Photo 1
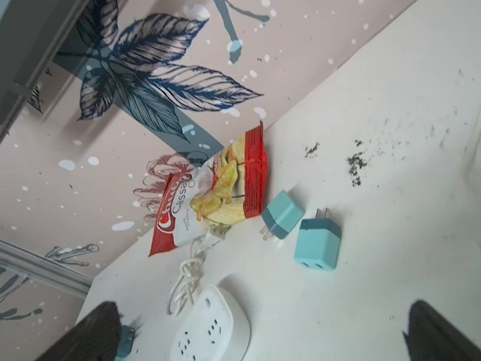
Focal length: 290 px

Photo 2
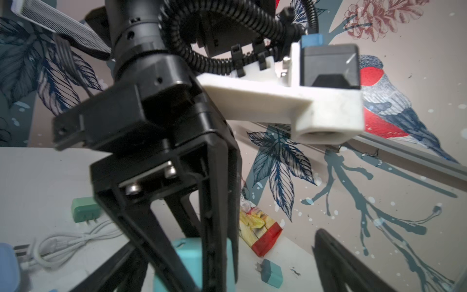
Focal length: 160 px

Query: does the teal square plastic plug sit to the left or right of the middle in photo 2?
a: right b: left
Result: b
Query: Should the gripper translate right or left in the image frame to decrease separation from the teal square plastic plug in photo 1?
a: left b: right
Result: b
